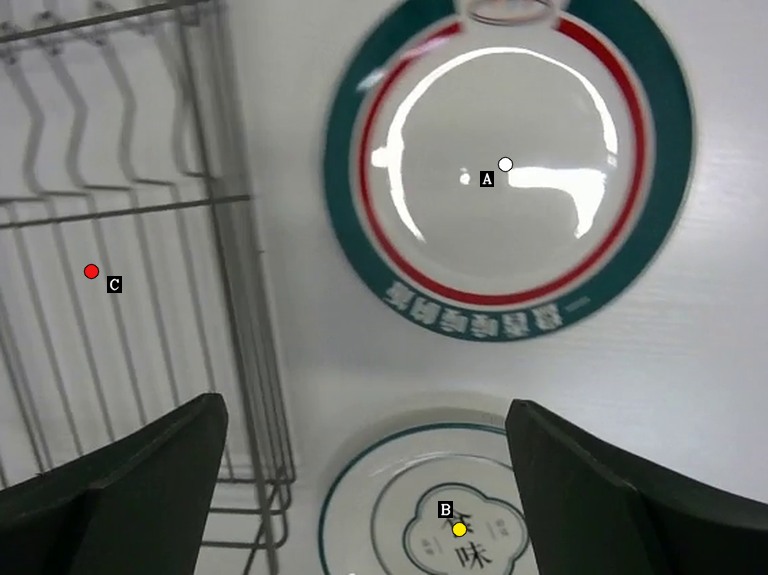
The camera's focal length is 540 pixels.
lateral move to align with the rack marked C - Left 194 mm.
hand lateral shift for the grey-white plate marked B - Right 64 mm.
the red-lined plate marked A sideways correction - Right 80 mm.
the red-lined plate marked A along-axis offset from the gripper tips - 189 mm.
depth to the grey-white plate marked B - 370 mm.
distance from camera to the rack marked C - 376 mm.
